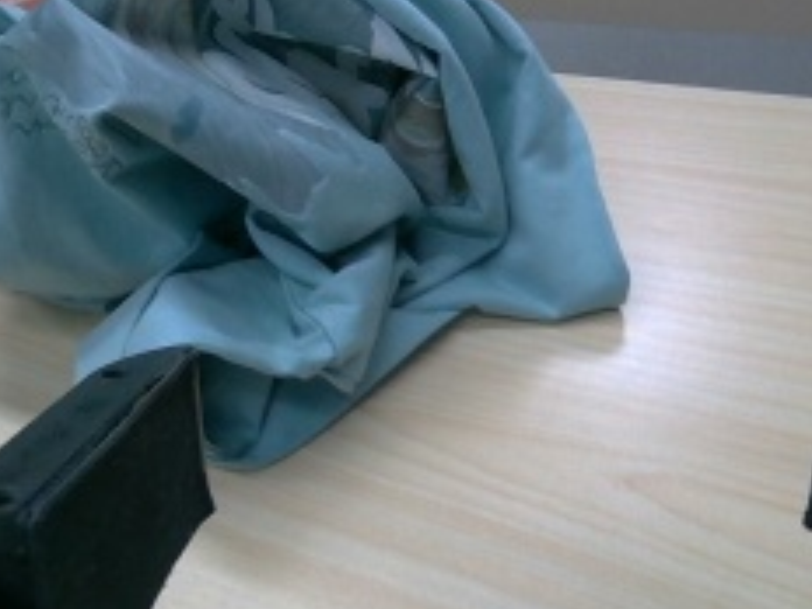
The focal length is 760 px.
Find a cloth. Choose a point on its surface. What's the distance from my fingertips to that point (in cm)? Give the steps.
Where the fingertips would meet: pixel (499, 377), depth: about 11.2 cm
Cloth: pixel (264, 162), depth: about 23.2 cm
Ahead = object depth - fingertip depth = 23.2 - 11.2 = 12.0 cm
Right of the fingertips: about -6.2 cm
Down from the fingertips: about -5.8 cm
Total distance = sqrt(ahead^2 + right^2 + down^2) = sqrt(12.0^2 + (-6.2)^2 + (-5.8)^2) = 14.7 cm
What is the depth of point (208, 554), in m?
0.229
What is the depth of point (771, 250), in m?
0.341
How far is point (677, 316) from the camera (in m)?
0.307
